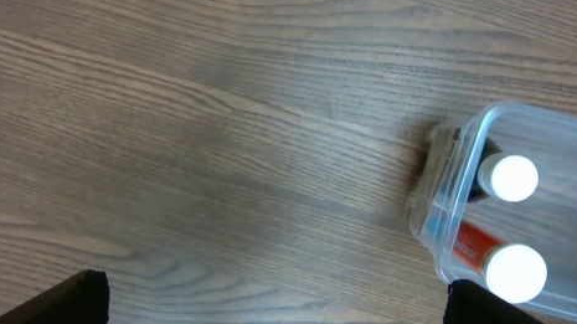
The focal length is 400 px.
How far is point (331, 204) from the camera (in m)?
0.368
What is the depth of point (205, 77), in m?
0.359
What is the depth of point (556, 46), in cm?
36.4
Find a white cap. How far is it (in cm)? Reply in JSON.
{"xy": [515, 267], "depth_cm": 23.1}
